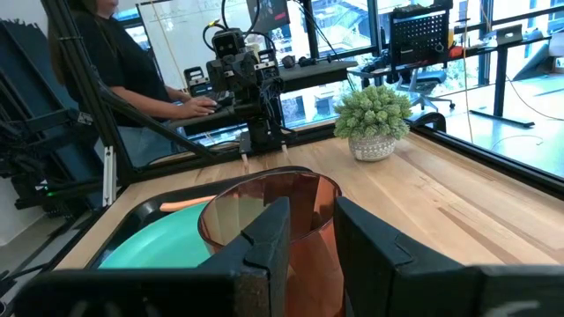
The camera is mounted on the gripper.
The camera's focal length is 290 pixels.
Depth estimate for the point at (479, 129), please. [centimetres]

276.5 cm

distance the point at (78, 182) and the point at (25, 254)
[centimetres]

212.3 cm

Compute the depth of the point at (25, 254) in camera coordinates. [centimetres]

218.5 cm

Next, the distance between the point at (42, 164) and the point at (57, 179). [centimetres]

6.9 cm

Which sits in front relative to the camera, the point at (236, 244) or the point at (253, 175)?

The point at (236, 244)

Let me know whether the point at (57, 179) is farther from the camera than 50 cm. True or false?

True

